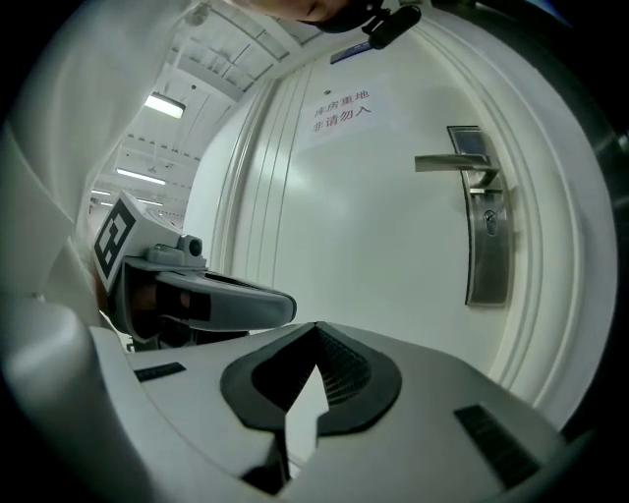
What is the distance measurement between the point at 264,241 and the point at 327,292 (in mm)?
270

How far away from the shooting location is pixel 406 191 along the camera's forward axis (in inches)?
9.38

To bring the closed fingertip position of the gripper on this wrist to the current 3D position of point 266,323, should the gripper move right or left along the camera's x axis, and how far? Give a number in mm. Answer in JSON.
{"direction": "left", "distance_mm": 31}

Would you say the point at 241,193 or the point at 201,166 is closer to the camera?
the point at 241,193

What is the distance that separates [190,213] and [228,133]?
889 millimetres

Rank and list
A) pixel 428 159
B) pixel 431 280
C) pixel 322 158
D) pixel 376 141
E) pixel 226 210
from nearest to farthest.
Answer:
pixel 428 159
pixel 431 280
pixel 376 141
pixel 322 158
pixel 226 210

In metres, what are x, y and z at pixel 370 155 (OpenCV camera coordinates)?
(0.119, -0.210, 0.285)

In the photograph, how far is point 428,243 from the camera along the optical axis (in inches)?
8.28

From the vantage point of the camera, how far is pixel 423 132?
217 millimetres

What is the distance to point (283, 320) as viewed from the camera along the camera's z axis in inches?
4.31

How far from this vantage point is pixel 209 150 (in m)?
1.22

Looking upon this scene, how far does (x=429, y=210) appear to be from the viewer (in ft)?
0.70

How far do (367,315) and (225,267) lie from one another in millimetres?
573

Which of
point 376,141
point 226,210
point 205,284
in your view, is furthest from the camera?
point 226,210

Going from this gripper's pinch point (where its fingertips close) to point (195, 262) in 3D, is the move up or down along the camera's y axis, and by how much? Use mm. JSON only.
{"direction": "up", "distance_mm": 39}

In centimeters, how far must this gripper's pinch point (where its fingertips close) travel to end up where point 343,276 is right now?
19.8

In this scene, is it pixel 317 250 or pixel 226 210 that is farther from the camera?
pixel 226 210

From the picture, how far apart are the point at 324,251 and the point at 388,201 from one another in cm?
16.7

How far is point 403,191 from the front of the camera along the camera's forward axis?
9.52 inches

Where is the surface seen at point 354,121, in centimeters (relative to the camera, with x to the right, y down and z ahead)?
(10.1, -34.4, 31.4)

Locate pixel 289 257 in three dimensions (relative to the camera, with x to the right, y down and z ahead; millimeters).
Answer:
(-71, 20, 388)

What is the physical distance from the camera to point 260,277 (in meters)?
0.45

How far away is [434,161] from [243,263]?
0.60 metres

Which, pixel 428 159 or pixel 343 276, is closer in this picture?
pixel 428 159

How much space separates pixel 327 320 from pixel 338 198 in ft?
0.89

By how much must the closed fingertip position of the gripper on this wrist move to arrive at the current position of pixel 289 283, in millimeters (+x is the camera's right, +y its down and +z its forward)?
(-63, 34, 272)

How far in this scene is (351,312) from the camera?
27.4 centimetres
